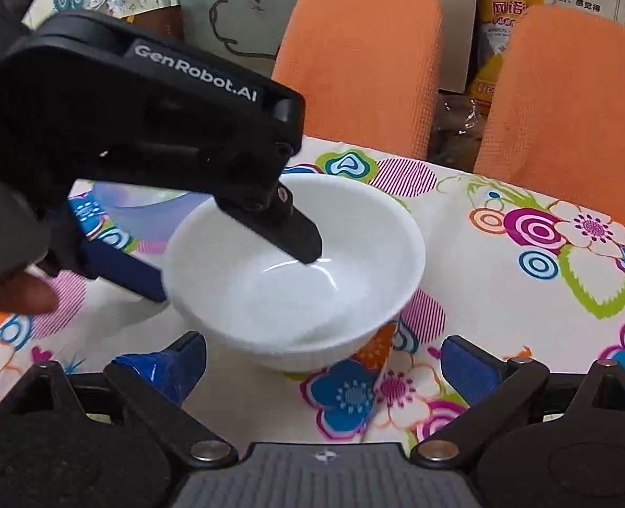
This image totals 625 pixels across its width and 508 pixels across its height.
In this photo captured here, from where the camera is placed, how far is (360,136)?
2.338 feet

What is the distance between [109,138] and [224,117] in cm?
3.0

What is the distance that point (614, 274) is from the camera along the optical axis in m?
0.204

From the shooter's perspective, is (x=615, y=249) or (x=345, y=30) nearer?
(x=615, y=249)

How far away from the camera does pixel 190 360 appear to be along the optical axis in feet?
0.377

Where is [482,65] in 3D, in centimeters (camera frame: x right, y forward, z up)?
(43.1, 84.3, 48.0)

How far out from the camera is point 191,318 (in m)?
0.144

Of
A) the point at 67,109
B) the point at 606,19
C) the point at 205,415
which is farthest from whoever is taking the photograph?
the point at 606,19

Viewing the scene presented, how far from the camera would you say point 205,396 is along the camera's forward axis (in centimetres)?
16.6

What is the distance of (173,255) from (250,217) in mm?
61

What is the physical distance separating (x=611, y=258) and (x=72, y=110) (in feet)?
0.994

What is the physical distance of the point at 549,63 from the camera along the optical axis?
0.520 meters

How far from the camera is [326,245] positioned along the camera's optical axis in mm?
218

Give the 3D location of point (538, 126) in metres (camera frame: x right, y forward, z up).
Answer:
(0.388, 0.566, 0.219)

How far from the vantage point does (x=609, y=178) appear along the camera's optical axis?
20.70 inches

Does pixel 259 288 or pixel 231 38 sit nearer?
pixel 259 288

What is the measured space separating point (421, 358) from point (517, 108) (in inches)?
22.86

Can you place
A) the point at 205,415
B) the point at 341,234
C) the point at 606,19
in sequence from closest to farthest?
the point at 205,415, the point at 341,234, the point at 606,19

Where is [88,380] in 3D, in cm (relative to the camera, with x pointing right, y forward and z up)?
(-5.3, 7.8, -3.0)

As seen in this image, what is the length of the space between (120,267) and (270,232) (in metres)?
0.096

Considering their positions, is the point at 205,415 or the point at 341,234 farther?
the point at 341,234

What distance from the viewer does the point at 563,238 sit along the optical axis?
9.23 inches

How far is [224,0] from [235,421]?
5.180 ft
